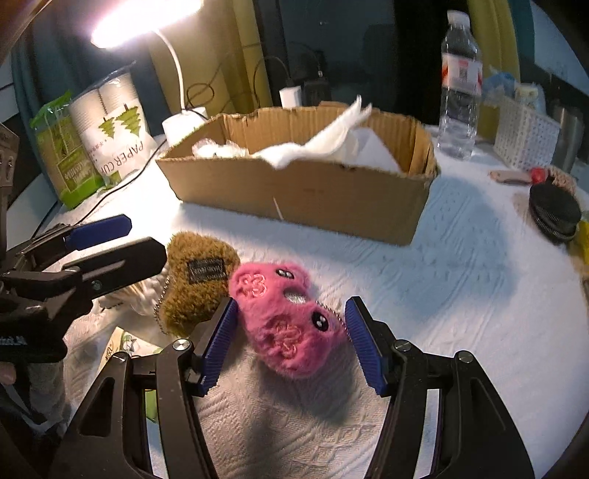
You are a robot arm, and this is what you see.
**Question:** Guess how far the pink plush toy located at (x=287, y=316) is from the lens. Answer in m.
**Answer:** 0.106 m.

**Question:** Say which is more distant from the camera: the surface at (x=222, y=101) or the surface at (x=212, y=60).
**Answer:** The surface at (x=222, y=101).

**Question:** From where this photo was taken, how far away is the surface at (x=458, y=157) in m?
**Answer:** 0.249 m.

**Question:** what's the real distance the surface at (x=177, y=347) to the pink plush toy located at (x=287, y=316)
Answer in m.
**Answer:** 0.054 m.

